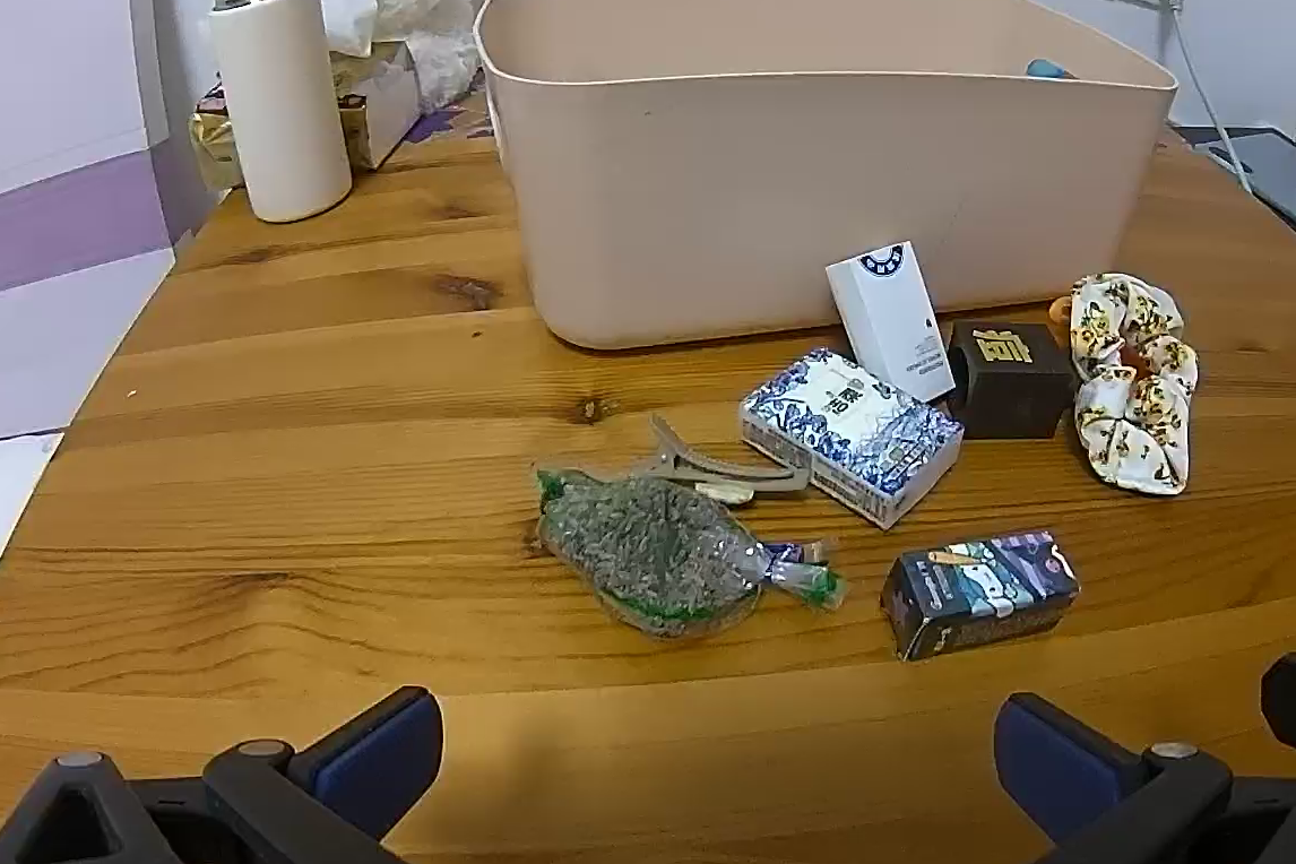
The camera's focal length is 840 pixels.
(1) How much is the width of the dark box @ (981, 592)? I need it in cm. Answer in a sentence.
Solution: It measures about 3 cm.
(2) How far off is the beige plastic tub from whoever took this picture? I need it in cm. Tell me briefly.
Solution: Roughly 26 cm.
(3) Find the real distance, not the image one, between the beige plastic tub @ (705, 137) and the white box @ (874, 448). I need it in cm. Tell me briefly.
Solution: Close to 12 cm.
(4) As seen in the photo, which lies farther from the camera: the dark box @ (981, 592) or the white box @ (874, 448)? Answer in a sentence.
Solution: The white box is farther.
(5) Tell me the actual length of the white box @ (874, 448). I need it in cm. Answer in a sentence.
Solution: My estimate is 7 cm.
